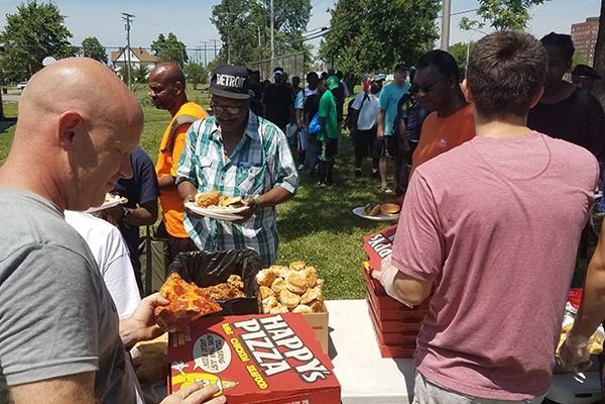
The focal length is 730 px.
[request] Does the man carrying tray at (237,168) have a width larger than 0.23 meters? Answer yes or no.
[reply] Yes
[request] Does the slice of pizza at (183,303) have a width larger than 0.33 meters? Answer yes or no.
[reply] No
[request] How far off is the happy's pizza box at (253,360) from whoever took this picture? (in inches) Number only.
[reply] 71.4
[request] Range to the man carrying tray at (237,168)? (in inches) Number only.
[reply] 111.4
